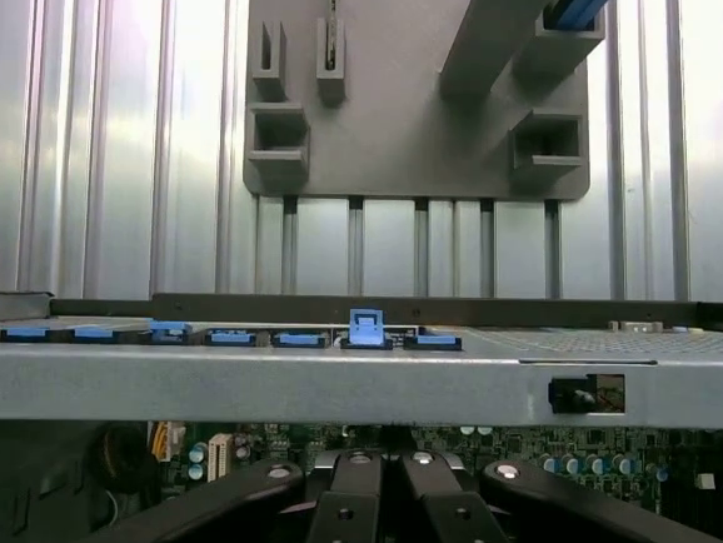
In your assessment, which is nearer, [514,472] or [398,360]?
[514,472]

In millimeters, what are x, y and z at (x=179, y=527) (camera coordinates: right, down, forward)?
(-30, 42, 80)

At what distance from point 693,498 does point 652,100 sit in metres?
0.234

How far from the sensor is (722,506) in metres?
0.265

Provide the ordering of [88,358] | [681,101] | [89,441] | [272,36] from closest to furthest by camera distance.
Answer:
[88,358] < [89,441] < [272,36] < [681,101]

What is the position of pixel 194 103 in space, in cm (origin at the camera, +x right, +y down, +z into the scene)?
(-10.3, -10.3, 30.0)

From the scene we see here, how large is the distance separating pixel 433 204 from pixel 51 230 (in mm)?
228

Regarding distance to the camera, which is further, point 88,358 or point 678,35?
point 678,35

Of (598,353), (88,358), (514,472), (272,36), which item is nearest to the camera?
(514,472)

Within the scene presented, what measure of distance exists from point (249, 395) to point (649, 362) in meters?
0.103

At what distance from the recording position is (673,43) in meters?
0.310

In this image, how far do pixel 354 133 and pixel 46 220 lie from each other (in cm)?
19.1

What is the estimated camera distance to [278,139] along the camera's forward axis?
27.5 cm

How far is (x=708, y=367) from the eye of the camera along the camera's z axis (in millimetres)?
126

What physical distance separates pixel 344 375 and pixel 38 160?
271 millimetres

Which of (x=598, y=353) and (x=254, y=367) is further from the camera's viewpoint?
(x=598, y=353)

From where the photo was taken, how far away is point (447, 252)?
29.8 centimetres

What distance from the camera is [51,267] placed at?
0.940 feet

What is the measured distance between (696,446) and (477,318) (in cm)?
13.9

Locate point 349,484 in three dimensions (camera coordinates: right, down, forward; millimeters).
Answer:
(-2, 42, 97)

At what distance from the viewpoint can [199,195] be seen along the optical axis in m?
0.296

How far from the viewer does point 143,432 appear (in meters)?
0.242

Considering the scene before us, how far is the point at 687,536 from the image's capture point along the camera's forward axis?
79 millimetres
